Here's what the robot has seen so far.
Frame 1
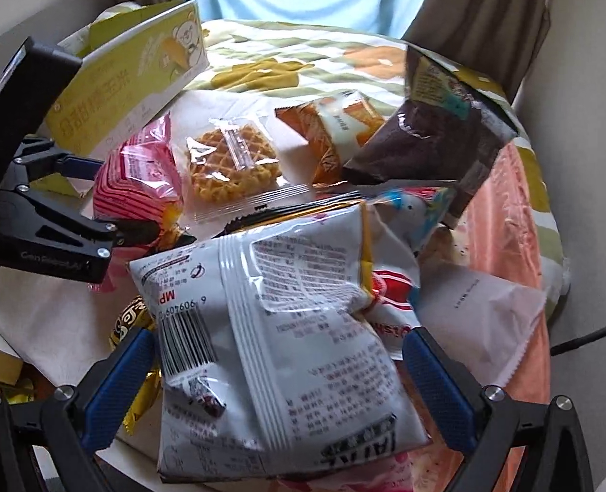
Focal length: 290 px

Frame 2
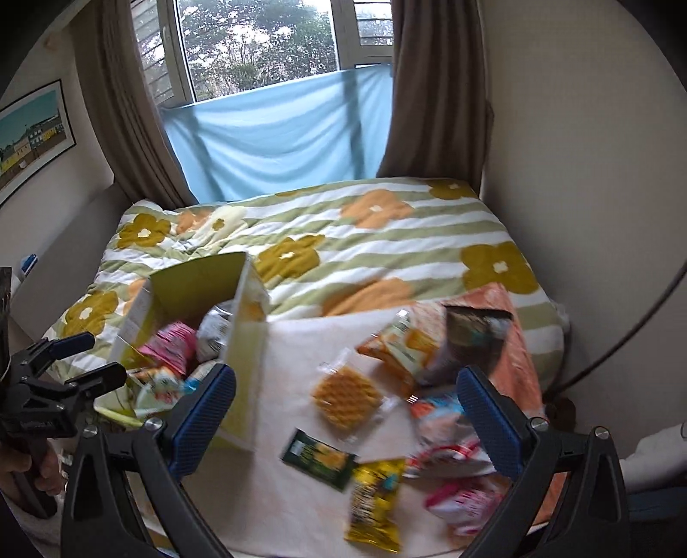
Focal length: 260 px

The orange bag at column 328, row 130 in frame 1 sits 0.228 m from the camera.
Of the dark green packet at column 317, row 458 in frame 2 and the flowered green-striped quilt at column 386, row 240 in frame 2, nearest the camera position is the dark green packet.
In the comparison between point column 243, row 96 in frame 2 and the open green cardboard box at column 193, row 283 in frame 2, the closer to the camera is the open green cardboard box at column 193, row 283 in frame 2.
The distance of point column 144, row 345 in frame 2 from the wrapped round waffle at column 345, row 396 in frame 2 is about 0.387 m.
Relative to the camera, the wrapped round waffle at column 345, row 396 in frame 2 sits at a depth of 0.345 m.
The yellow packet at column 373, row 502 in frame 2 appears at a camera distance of 0.216 m.
